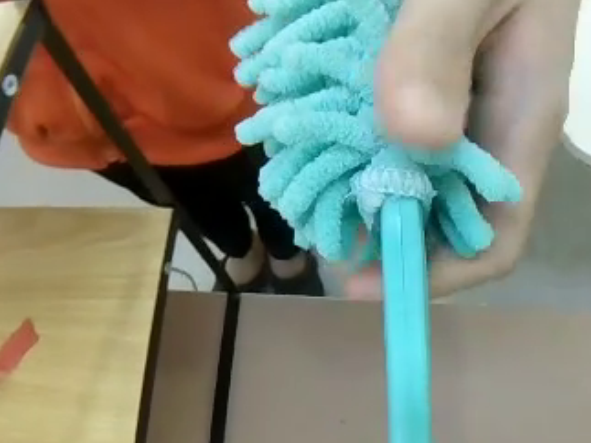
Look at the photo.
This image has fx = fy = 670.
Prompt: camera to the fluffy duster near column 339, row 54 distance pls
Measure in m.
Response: I'd estimate 0.150 meters.

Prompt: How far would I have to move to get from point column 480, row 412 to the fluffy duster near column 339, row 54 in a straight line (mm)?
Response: I'd say 373 millimeters.

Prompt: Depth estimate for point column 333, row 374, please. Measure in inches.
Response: 19.5 inches.

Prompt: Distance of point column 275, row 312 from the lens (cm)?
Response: Approximately 52.8 centimeters.

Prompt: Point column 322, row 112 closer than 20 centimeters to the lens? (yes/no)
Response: yes

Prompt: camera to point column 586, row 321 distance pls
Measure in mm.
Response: Depth: 464 millimeters.

